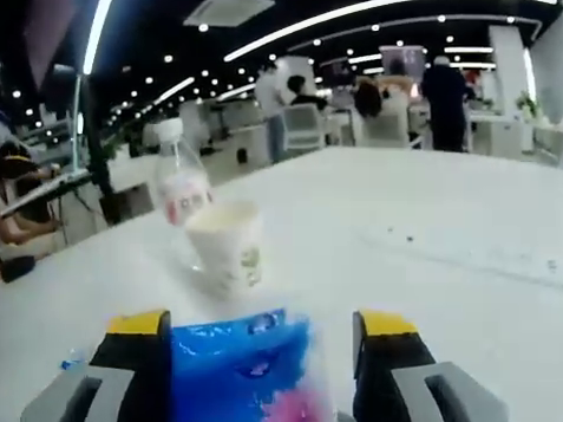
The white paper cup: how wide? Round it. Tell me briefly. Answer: Maybe 6 cm.
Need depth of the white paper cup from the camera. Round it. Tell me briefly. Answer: Its depth is about 19 cm.
